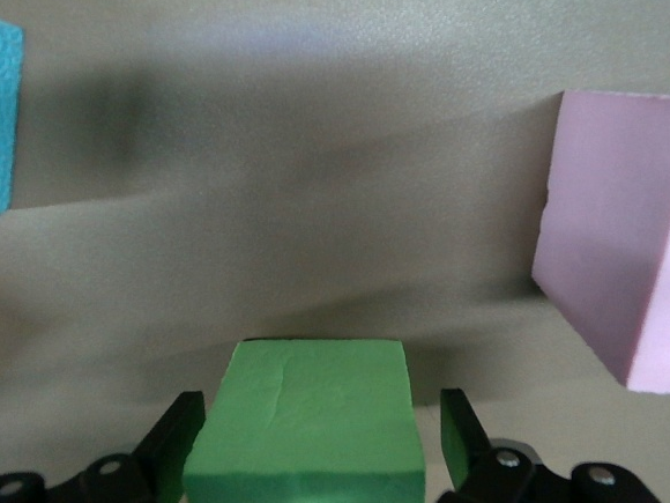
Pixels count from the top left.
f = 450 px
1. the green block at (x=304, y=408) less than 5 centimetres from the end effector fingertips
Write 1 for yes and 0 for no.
1
